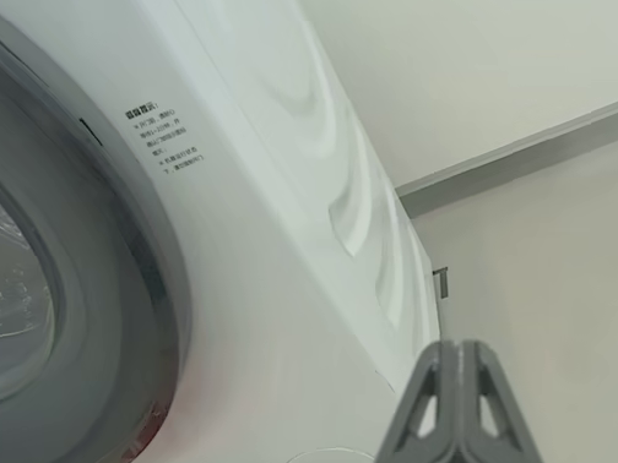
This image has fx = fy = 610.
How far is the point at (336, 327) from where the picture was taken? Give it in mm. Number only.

511

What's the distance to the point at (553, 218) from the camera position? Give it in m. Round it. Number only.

0.99

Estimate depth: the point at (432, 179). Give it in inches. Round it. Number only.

46

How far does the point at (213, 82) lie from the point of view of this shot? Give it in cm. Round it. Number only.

46

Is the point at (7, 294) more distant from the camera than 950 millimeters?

no

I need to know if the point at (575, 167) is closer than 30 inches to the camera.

no

